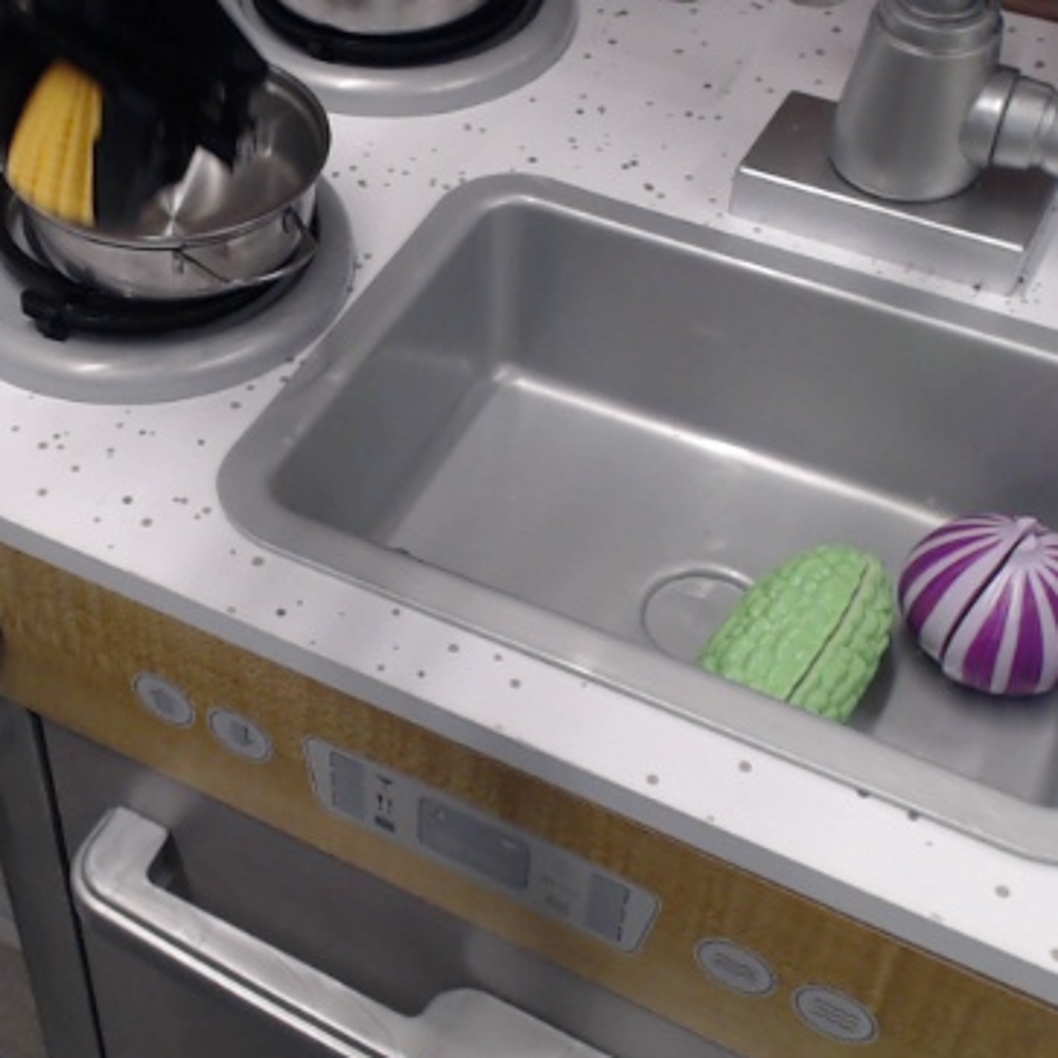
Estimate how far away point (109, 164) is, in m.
0.437
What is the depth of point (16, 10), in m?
0.434
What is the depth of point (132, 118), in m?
0.418
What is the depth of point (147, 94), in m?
0.416
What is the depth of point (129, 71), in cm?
42.4
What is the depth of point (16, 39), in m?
0.453
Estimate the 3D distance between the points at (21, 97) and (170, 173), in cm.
4.6
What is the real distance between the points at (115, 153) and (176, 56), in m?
0.036
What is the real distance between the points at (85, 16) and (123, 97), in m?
0.020
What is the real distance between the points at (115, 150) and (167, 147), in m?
0.013
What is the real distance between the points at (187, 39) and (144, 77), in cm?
1.7
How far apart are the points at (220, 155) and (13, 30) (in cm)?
6.8
